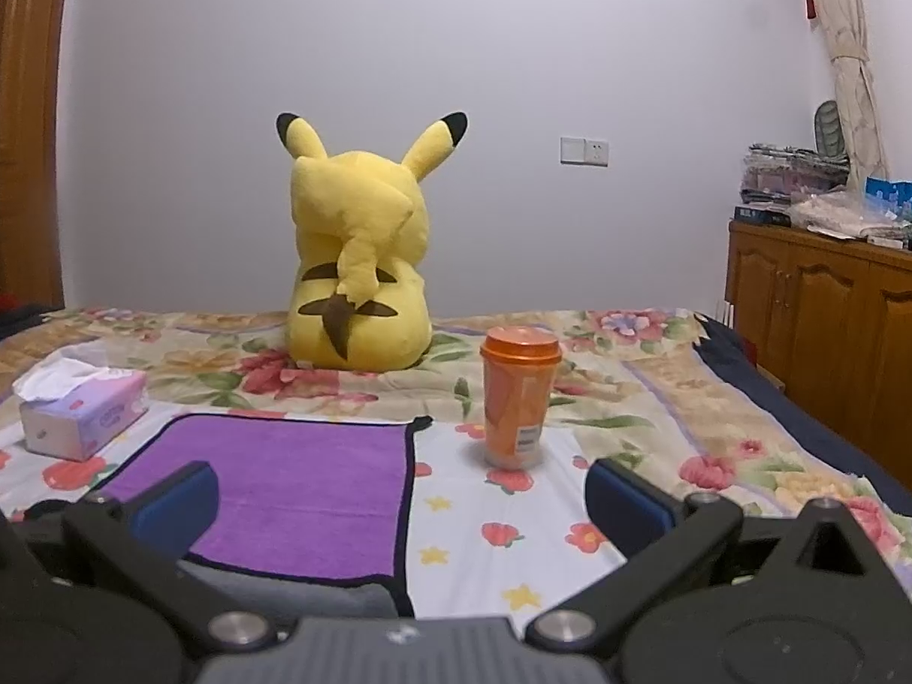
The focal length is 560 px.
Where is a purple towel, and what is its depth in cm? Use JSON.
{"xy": [312, 497], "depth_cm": 47.2}
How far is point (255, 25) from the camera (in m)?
1.64
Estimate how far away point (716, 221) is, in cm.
174.4
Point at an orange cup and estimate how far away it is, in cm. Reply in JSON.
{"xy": [520, 358], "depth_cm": 50.6}
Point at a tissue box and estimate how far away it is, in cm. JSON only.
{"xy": [73, 426], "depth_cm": 48.9}
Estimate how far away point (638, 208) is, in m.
1.76
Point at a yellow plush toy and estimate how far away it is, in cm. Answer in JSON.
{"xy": [357, 311], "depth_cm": 82.8}
